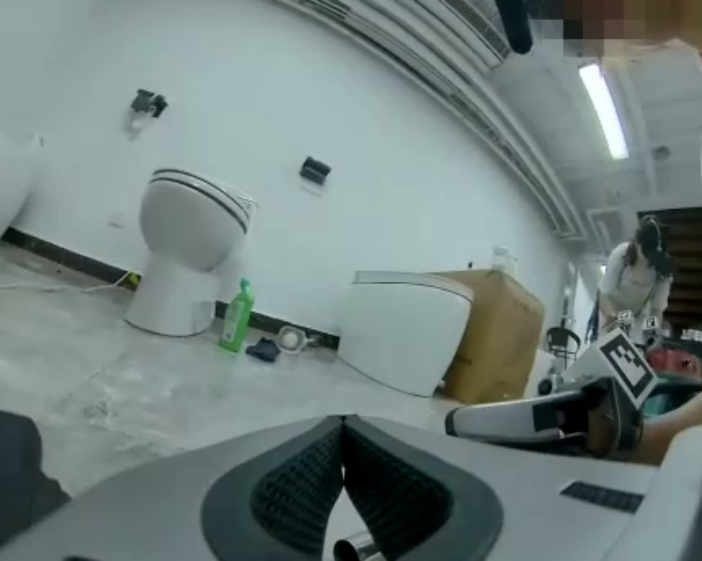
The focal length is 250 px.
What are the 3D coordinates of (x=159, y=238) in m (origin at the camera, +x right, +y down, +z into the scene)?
(-0.524, -0.122, 0.573)

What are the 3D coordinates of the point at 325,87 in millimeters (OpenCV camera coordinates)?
(-183, -1506, 1658)

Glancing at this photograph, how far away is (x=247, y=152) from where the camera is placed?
141.4cm

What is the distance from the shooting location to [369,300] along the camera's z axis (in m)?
1.242

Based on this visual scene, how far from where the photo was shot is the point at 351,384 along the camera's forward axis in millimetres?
831

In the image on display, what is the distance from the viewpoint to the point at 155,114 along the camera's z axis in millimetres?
1124

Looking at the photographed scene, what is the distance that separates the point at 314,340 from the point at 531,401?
1.401 m

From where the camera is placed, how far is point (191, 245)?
2.042 ft

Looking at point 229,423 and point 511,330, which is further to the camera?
point 511,330

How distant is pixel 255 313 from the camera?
1.415 m

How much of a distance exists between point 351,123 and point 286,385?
6.239ft

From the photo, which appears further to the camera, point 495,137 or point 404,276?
point 495,137

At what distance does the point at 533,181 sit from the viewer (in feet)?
9.169

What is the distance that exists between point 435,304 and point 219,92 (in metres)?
1.841

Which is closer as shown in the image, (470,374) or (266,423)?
(266,423)

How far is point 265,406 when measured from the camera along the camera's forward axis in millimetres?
425

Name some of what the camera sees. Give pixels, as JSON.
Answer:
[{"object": "white walls", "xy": [245, 72]}]

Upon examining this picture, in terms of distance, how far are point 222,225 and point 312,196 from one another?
1038 millimetres
